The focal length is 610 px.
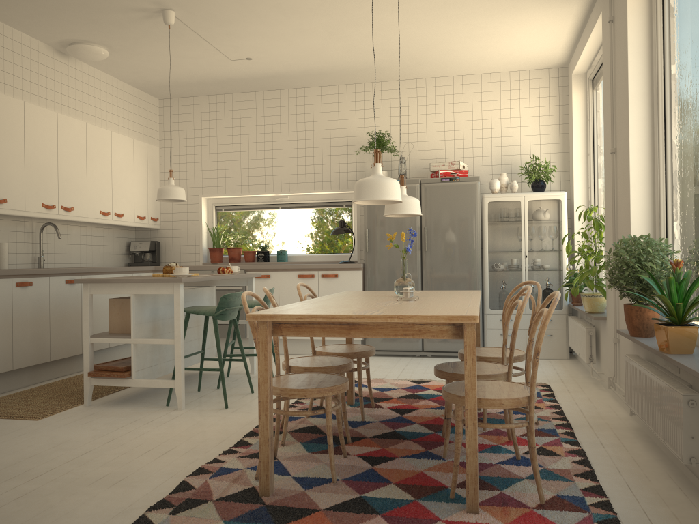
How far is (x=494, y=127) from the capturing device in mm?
6292

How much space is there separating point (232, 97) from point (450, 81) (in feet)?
8.08

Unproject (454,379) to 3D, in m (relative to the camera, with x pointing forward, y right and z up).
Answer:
(2.88, 0.50, -0.58)

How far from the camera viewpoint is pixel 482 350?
11.8 feet

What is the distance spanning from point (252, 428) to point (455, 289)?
2933mm

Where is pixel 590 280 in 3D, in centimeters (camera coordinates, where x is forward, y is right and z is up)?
(440, 175, -17)

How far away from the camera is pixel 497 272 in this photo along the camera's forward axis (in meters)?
5.84

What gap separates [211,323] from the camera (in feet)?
17.1

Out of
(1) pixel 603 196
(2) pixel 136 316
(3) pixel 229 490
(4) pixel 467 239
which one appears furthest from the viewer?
(4) pixel 467 239

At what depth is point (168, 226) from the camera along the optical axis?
710 cm

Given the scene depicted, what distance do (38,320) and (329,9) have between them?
336 cm

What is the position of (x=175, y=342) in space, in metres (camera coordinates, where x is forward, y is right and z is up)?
(3.96, -1.14, -0.56)

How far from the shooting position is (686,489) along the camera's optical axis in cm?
250

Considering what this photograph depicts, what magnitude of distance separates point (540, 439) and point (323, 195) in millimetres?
4238

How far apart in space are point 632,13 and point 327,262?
3915 mm

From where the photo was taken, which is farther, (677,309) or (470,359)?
(677,309)

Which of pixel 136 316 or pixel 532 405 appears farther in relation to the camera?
pixel 136 316

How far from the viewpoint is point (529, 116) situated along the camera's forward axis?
20.4 ft

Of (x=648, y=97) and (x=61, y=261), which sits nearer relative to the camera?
(x=648, y=97)

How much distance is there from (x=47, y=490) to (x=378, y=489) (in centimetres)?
141

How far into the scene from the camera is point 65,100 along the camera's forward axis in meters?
5.53

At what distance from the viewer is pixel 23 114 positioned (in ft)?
16.5

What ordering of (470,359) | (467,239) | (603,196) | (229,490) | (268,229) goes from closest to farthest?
1. (470,359)
2. (229,490)
3. (603,196)
4. (467,239)
5. (268,229)
